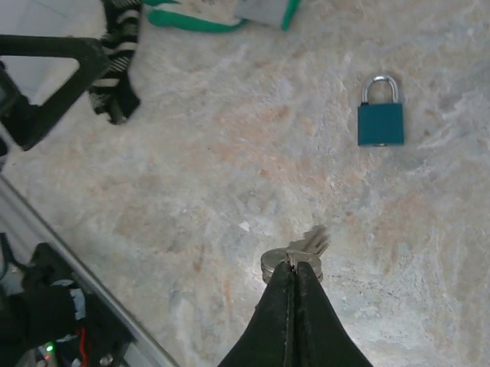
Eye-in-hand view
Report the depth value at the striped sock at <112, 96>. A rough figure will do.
Roughly 17 inches
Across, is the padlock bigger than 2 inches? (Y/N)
N
